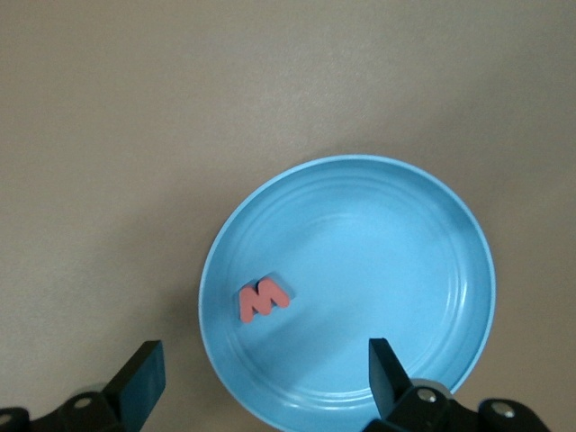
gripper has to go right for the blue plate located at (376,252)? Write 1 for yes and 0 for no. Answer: 1
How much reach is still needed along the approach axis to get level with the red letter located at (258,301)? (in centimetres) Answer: About 7.5 cm
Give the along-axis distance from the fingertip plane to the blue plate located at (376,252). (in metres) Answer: About 0.085 m
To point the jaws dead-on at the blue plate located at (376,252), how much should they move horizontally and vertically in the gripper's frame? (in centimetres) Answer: 7.3 cm to the right; 2.5 cm up
